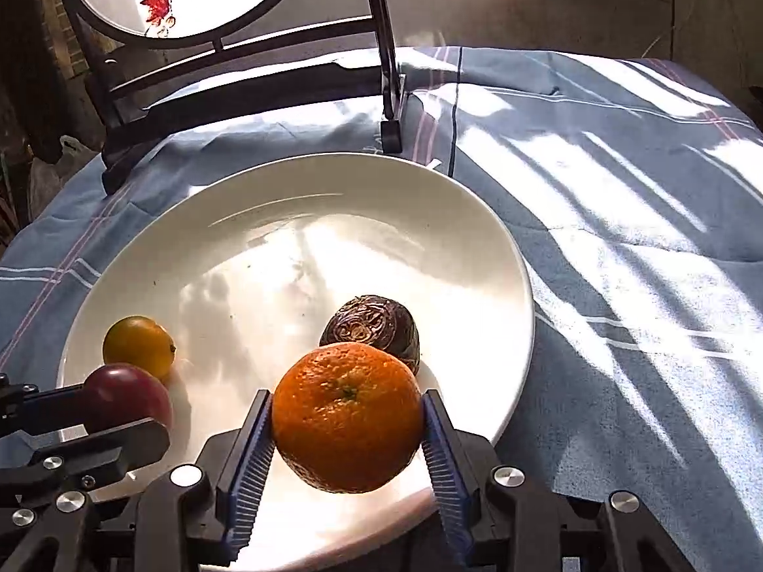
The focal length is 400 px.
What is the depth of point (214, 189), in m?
0.277
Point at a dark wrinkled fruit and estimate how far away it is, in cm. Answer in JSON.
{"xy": [377, 321], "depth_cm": 17.1}
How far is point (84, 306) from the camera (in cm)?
22.1
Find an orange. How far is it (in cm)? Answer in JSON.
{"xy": [344, 415], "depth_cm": 10.0}
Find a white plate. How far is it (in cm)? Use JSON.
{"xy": [250, 265], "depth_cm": 25.3}
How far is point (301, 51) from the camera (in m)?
0.852
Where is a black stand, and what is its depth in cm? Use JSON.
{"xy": [326, 82], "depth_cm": 36.8}
